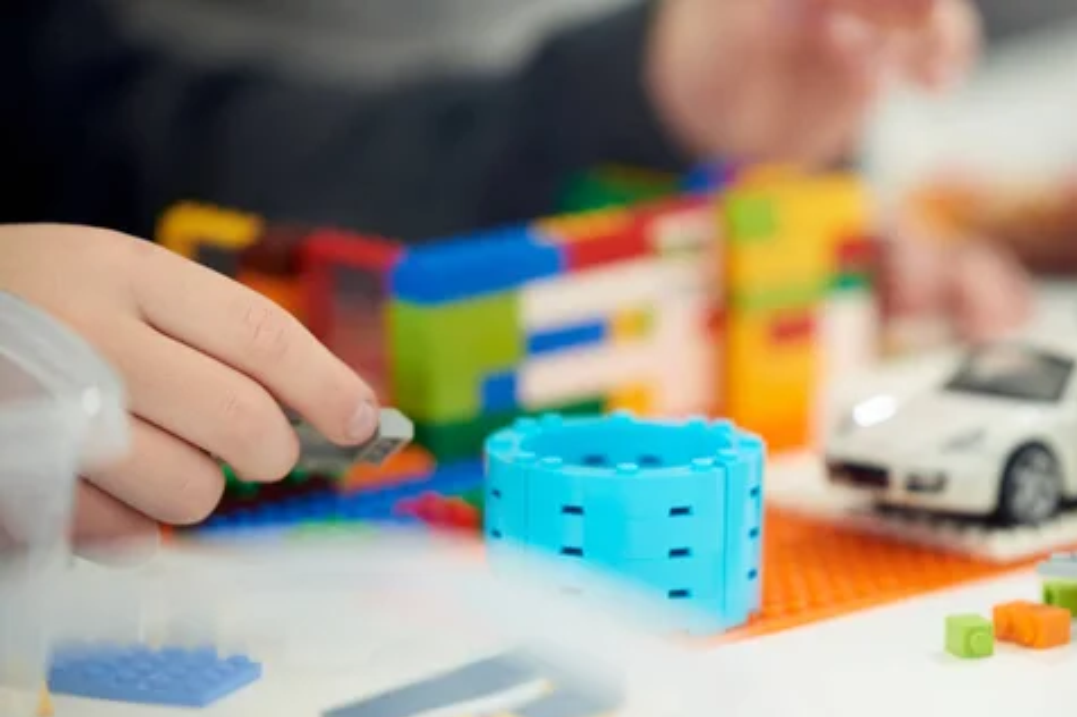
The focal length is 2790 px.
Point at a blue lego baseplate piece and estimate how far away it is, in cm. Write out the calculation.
Position in the image: (350, 504)
Edge pixels: (198, 532), (481, 479)
Span in the image = √((481 - 198)² + (532 - 479)²) = 288 px
Physical span ≈ 7.4 cm
Distance = focal length × physical span / span in the image = 2790 × 7.4 / 288 = 71.7 cm
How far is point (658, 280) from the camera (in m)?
0.79
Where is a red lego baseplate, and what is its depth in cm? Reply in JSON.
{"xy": [917, 568], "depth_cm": 68.1}
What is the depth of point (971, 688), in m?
0.61
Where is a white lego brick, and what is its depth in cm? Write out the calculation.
Position in the image: (604, 291)
Edge pixels: (520, 311), (701, 271)
Span in the image = √((701 - 520)² + (311 - 271)²) = 185 px
Physical span ≈ 5.1 cm
Distance = focal length × physical span / span in the image = 2790 × 5.1 / 185 = 76.9 cm
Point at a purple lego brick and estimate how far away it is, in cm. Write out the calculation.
Position in the image: (148, 675)
Edge pixels: (48, 672), (257, 677)
Span in the image = √((257 - 48)² + (677 - 672)²) = 209 px
Physical span ≈ 4.3 cm
Distance = focal length × physical span / span in the image = 2790 × 4.3 / 209 = 57.4 cm
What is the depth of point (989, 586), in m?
0.67
